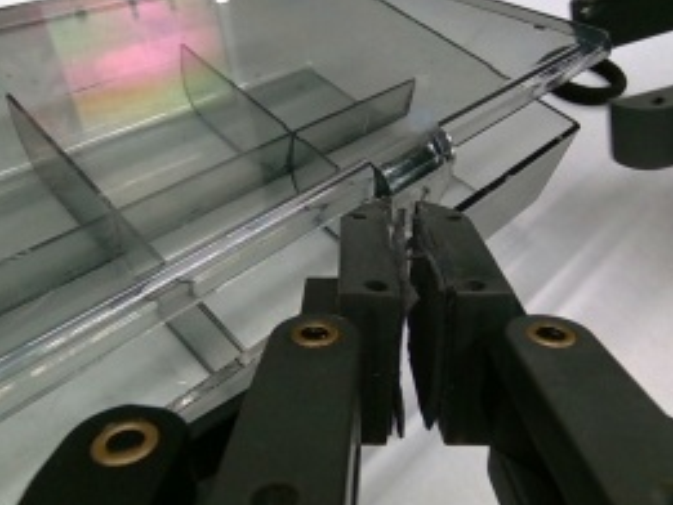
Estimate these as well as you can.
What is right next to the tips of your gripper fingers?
The edge of the clear plastic box
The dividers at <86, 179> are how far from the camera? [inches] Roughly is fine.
6
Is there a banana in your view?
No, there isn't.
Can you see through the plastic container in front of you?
Yes, it's transparent.
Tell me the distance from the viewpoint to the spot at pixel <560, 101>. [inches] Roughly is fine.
10
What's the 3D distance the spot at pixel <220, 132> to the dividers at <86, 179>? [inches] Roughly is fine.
3
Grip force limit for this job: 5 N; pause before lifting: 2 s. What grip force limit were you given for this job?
5 N
